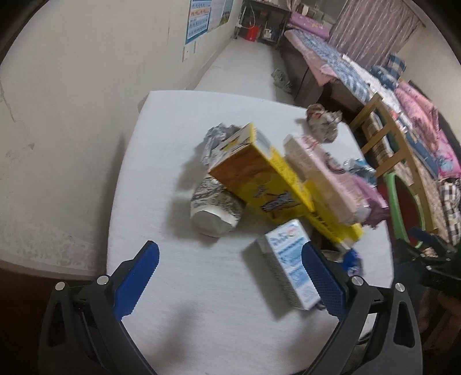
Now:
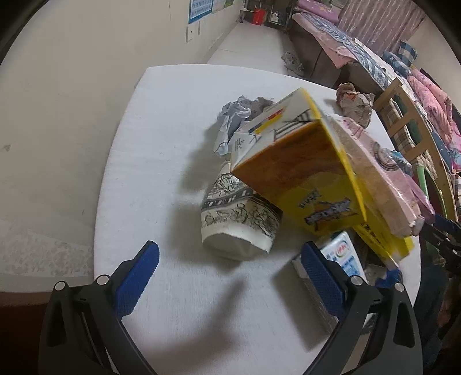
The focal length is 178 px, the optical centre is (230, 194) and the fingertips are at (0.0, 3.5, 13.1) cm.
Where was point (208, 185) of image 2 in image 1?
[196, 185]
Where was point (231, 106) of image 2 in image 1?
[213, 131]
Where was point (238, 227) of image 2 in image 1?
[213, 207]
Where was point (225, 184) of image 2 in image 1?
[207, 184]
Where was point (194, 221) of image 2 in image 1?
[186, 210]
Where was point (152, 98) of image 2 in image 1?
[154, 121]
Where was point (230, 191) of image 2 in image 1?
[210, 189]
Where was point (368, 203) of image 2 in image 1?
[318, 199]
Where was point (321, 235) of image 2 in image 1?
[280, 222]
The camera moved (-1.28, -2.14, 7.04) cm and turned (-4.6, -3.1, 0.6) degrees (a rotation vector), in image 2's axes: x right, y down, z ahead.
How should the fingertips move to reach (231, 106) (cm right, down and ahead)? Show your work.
Same point in image 1: (213, 131)
Lens distortion: too large to triangulate
Depth by eye ≈ 14.2 cm
Right of the camera ≈ 0.1 cm
Down from the camera ≈ -7.7 cm
Offset = (right, down, depth) − fingertips = (0.1, -7.7, 14.2) − (0.0, 3.5, 13.1) = (0.1, -11.2, 1.1) cm
Between the fingers? no
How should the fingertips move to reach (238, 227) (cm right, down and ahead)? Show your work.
Same point in image 1: (213, 207)
Lens distortion: small
Without the rotation = (213, 207) rotated by (4.6, 3.1, -0.6) degrees = (223, 193)
Shift in y = 193 − 227 = -34 px
Pixels from centre = 193 − 194 = -1 px
Depth = (focal length × move down − pixels from centre × move ahead) / shift = (178 × (-2.14) − (-1) × 7.04) / (-34) = (-380.92 − (-7.04)) / (-34) = -373.88 / (-34) = 11.0 cm
Right of the camera = (x − centre x) × depth / focal length = (238 − 230) × 11.0 / 178 = 0.5 cm
Down from the camera = (y − centre y) × depth / focal length = (227 − 194) × 11.0 / 178 = 2.0 cm
Offset = (right, down, depth) − fingertips = (0.5, 2.0, 11.0) − (0.0, 3.5, 13.1) = (0.5, -1.5, -2.1) cm
Between the fingers? no
